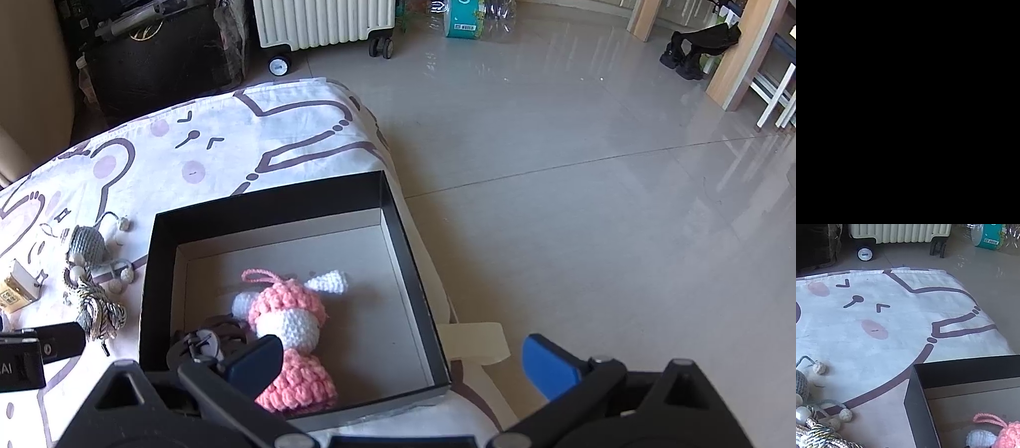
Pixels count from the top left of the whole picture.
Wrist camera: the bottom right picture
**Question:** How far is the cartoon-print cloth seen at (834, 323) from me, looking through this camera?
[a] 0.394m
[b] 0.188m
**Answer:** [a] 0.394m

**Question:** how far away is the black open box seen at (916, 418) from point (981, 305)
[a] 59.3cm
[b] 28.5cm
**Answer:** [a] 59.3cm

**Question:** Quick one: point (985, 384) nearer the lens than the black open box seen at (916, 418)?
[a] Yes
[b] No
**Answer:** [b] No

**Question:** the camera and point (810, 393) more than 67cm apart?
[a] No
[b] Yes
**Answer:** [a] No

